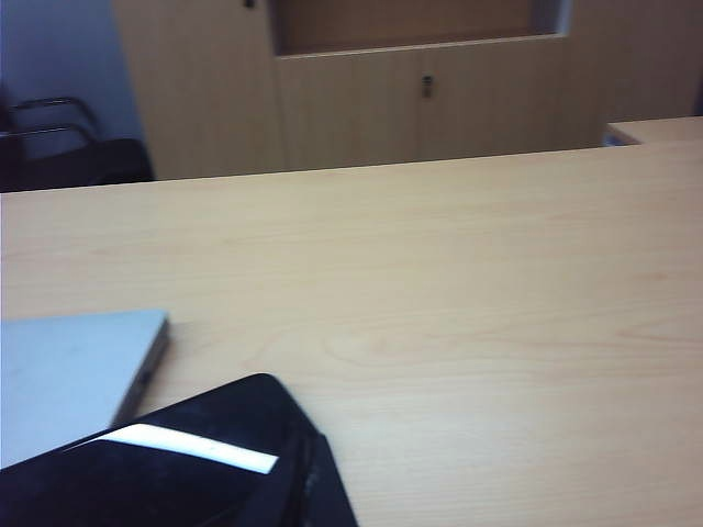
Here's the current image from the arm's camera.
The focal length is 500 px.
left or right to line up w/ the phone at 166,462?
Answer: left
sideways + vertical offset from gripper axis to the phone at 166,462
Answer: left 90 millimetres; down 138 millimetres
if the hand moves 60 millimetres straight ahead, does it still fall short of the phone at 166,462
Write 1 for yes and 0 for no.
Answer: 1
